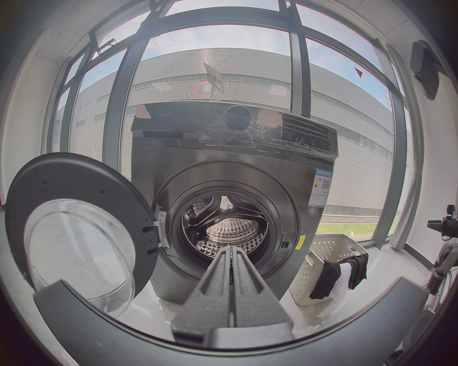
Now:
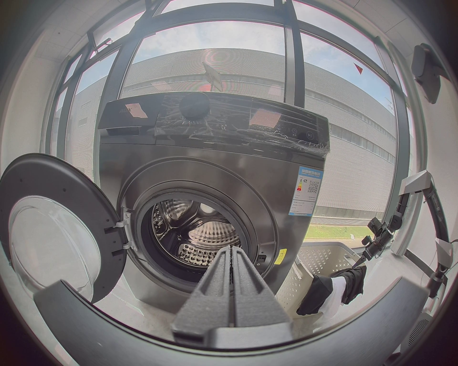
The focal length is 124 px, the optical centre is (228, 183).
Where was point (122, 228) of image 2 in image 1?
[157, 227]
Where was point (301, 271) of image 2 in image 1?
[312, 259]
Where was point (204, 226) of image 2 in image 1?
[222, 223]
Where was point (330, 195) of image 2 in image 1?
[332, 193]
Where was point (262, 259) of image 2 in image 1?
[286, 245]
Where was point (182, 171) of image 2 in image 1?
[225, 172]
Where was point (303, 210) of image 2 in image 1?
[318, 202]
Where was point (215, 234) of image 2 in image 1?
[233, 230]
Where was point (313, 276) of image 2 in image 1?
[324, 261]
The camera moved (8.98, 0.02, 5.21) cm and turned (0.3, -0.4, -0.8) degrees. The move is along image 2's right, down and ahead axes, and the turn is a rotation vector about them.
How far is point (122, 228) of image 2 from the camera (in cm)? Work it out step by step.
In image 1: (157, 227)
Lens distortion: too large to triangulate
Depth by eye: about 27.1 cm
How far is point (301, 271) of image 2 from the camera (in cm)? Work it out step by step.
In image 1: (312, 259)
Lens distortion: too large to triangulate
Depth by eye: about 38.4 cm
